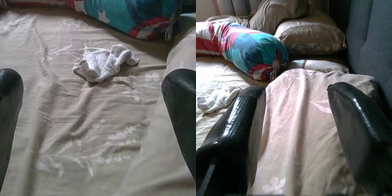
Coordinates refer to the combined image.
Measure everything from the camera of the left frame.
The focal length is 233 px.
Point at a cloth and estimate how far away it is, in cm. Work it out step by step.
Pixel: (104, 62)
Opposite edges: (76, 73), (127, 48)
Span in pixels = √((127 - 76)² + (73 - 48)²) = 57 px
Real span ≈ 17.3 cm
Depth = focal length × real span / span in pixels = 233 × 17.3 / 57 = 70.7 cm
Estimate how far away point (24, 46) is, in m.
0.819
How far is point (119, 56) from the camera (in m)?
0.690
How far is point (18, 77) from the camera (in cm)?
10.2
